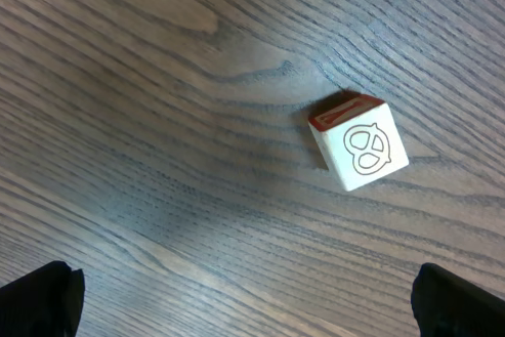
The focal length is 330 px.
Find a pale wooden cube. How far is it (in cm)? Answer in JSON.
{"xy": [353, 129], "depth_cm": 13.8}
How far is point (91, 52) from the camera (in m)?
0.159
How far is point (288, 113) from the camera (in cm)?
16.8
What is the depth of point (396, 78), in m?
0.162
